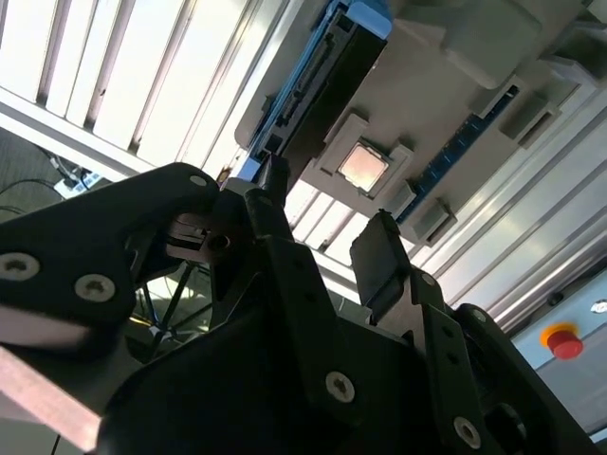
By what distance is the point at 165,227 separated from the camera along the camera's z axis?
9.8 centimetres

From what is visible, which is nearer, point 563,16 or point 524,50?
point 524,50

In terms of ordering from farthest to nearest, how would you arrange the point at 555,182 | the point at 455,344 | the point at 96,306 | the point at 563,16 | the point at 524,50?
1. the point at 555,182
2. the point at 563,16
3. the point at 524,50
4. the point at 455,344
5. the point at 96,306

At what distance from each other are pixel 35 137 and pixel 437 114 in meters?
0.343

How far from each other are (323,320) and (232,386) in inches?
0.86

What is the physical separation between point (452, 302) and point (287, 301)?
1.268 feet

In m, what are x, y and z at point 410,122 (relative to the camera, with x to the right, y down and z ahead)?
(0.087, -0.083, 0.303)

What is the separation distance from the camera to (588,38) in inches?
9.86

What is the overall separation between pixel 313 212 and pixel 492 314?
242 mm

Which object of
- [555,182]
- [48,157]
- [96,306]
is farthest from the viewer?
[48,157]

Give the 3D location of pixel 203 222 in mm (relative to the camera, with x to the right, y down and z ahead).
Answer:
(-26, -1, 100)

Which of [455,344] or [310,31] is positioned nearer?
[455,344]

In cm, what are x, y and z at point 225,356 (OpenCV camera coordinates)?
(-1.4, 2.4, 6.8)

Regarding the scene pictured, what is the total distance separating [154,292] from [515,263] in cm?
134.6

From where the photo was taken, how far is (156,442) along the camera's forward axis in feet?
0.169

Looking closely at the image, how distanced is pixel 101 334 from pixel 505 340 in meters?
0.104

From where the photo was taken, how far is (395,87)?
0.948 ft

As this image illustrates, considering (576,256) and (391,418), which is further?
(576,256)

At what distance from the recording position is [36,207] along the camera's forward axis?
132.6 cm

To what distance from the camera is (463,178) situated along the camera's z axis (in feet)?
1.081

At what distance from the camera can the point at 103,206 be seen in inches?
3.18

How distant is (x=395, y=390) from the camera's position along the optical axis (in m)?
0.078

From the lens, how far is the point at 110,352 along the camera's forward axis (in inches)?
2.54
